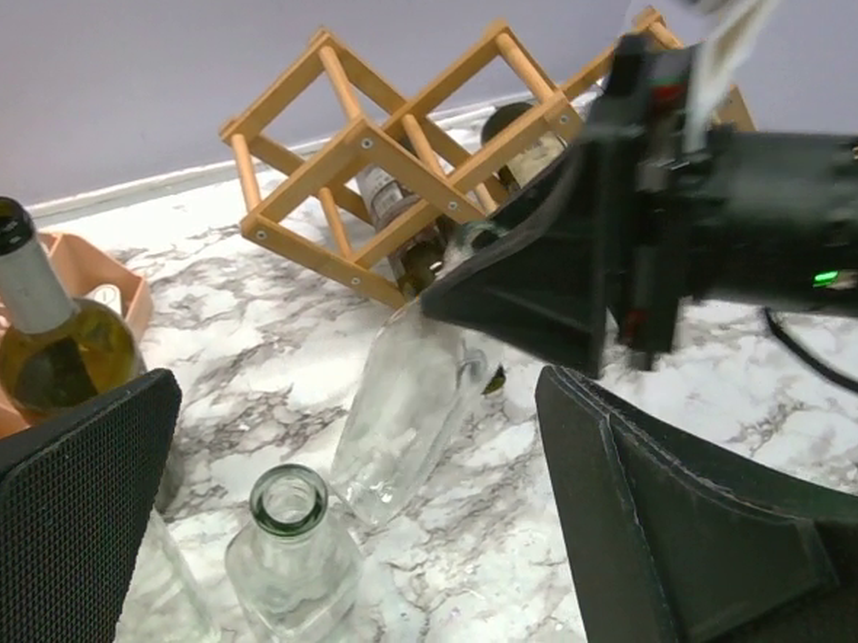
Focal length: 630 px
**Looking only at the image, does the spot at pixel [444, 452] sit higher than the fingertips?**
No.

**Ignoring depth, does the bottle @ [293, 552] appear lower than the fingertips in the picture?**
Yes.

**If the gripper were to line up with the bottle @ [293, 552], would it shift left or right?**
Relative to the gripper, the bottle @ [293, 552] is on the left.

